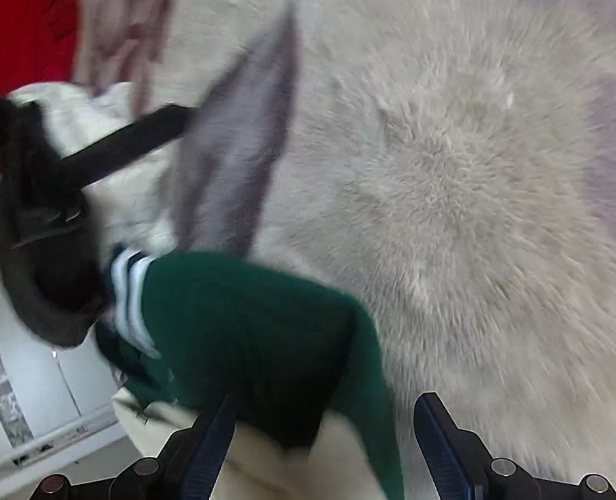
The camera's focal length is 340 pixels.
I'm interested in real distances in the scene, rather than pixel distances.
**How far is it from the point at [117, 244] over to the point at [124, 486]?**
About 0.244 m.

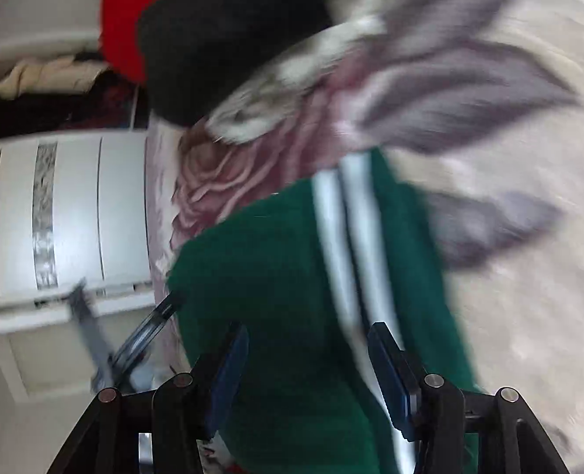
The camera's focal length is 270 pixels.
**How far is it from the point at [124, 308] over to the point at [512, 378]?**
About 1.769 m.

